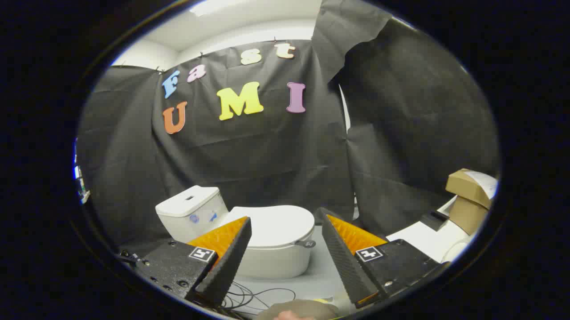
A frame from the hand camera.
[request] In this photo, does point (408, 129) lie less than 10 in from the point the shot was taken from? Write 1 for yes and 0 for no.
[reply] 0
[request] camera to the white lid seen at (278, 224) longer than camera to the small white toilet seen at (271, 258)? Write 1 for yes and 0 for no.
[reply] 1
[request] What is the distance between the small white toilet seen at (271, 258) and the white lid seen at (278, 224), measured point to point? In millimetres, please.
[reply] 183 mm
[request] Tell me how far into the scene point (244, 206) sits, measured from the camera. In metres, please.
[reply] 1.249 m
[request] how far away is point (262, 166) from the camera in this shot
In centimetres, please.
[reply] 117.7 cm
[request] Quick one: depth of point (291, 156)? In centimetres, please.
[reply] 117.0 cm
